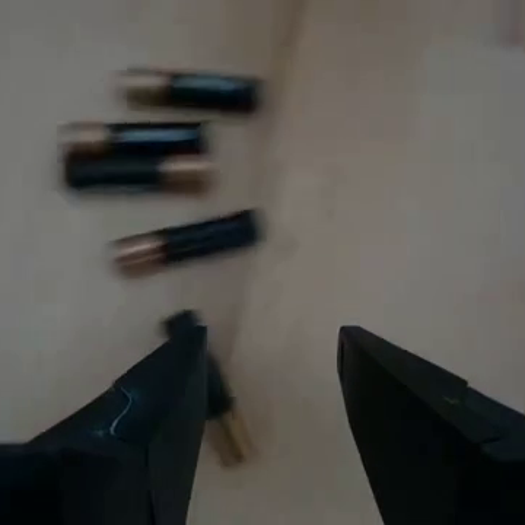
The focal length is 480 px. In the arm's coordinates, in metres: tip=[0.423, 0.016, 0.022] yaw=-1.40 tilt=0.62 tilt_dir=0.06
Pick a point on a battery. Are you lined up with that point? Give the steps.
Battery: at (223, 423)
Spot straight below the gripper: (251, 355)
Offset right in the picture ~ -0.008 m
Offset up in the picture ~ -0.019 m
Picture right, in the arm's axes = (cos(yaw), sin(yaw)) = (cos(-1.40), sin(-1.40)) = (0.170, -0.985)
Picture up, in the arm's axes = (-sin(yaw), cos(yaw)) = (0.985, 0.170)
Move = offset right * picture right + offset up * picture up = -0.008 * (0.170, -0.985) + (-0.019) * (0.985, 0.170) = (-0.020, 0.005) m
Goal = tip + move = (0.423, 0.016) + (-0.020, 0.005) = (0.403, 0.021) m
Length of the move = sqrt((-0.020)**2 + 0.005**2) = 0.021 m
Lined up (within 0.02 m)? 0.021 >= 0.02, so no
